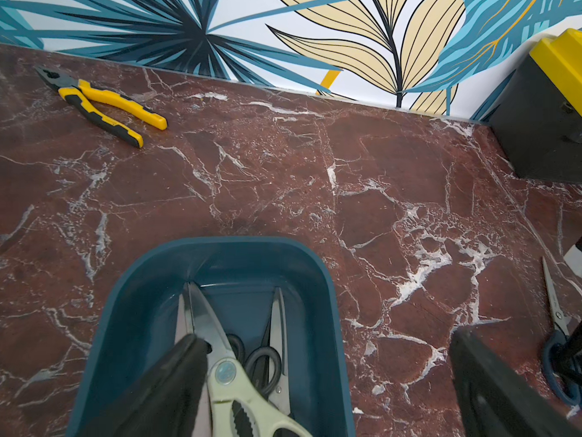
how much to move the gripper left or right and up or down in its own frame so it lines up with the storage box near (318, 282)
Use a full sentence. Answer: Move the gripper 8 millimeters to the left and 98 millimeters down.
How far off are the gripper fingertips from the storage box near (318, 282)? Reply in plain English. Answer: Distance from the fingertips to the storage box near (318, 282): 159 millimeters.
